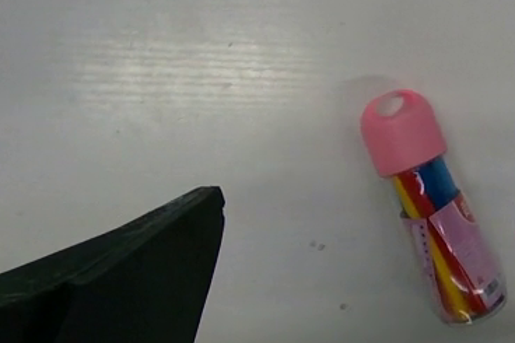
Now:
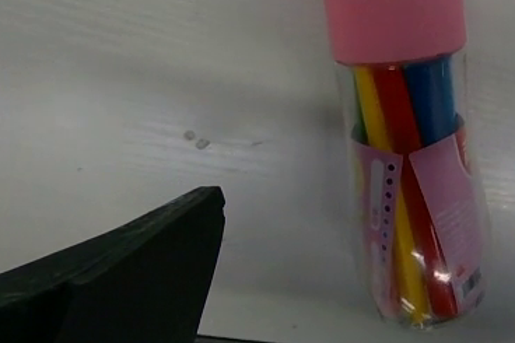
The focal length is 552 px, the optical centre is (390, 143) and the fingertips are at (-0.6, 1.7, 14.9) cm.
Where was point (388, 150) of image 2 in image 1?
[418, 217]
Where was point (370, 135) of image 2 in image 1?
[408, 212]
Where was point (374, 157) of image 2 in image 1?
[412, 224]
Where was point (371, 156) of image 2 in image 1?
[411, 223]
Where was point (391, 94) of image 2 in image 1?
[411, 186]
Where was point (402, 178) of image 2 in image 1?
[429, 231]
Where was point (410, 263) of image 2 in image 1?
[450, 284]
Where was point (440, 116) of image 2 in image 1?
[445, 193]
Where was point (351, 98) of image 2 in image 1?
[395, 196]
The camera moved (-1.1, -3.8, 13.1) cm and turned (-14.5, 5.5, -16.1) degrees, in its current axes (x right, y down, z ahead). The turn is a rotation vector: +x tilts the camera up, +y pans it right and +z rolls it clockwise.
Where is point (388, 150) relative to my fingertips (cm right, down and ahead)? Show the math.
In image 1: (418, 217)
Lens distortion: small
With the camera's turn undone = (418, 217) rotated by (14.5, -5.5, 16.1) degrees = (363, 76)
Shift in y = 76 - 150 = -74 px
Pixels from centre = 76 - 143 = -67 px
Depth = (focal length × move down - pixels from centre × move ahead) / shift = (552 × (-3.8) - (-67) × 13.1) / (-74) = (-2097.6 - (-877.7)) / (-74) = -1219.9 / (-74) = 16.5 cm
Right of the camera = (x - centre x) × depth / focal length = (388 - 390) × 16.5 / 552 = -0.1 cm
Down from the camera = (y - centre y) × depth / focal length = (150 - 143) × 16.5 / 552 = 0.2 cm
Offset = (right, down, depth) - fingertips = (-0.1, 0.2, 16.5) - (-0.6, 1.7, 14.9) = (0.5, -1.5, 1.6) cm
Between the fingers? no
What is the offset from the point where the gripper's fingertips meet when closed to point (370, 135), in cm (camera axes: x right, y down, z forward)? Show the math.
In image 1: (408, 212)
Lens distortion: small
With the camera's turn undone = (408, 212) rotated by (14.5, -5.5, 16.1) degrees = (355, 68)
Shift in y = 68 - 135 = -67 px
Pixels from centre = 68 - 143 = -75 px
Depth = (focal length × move down - pixels from centre × move ahead) / shift = (552 × (-3.8) - (-75) × 13.1) / (-67) = (-2097.6 - (-982.5)) / (-67) = -1115.1 / (-67) = 16.6 cm
Right of the camera = (x - centre x) × depth / focal length = (370 - 390) × 16.6 / 552 = -0.6 cm
Down from the camera = (y - centre y) × depth / focal length = (135 - 143) × 16.6 / 552 = -0.2 cm
Offset = (right, down, depth) - fingertips = (-0.6, -0.2, 16.6) - (-0.6, 1.7, 14.9) = (0.0, -1.9, 1.7) cm
Between the fingers? no
